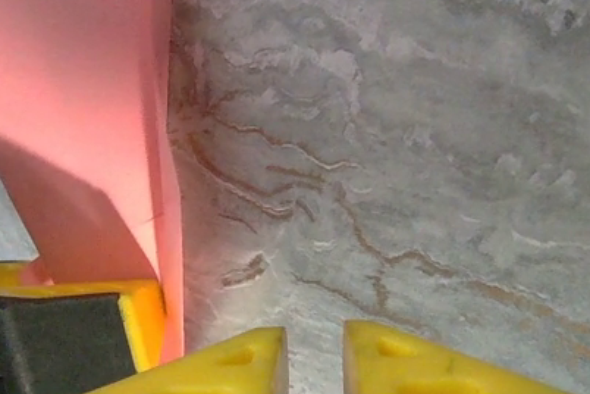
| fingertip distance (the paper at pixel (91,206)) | 12.4 centimetres. |
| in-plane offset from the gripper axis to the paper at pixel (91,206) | Left: 7.4 centimetres, then down: 3.2 centimetres. |
